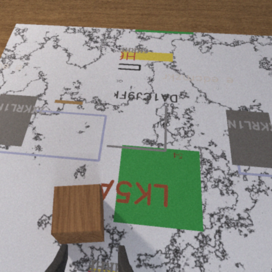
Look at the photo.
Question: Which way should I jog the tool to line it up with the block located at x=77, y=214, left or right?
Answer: left

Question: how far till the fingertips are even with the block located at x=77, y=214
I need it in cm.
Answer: 9.7cm

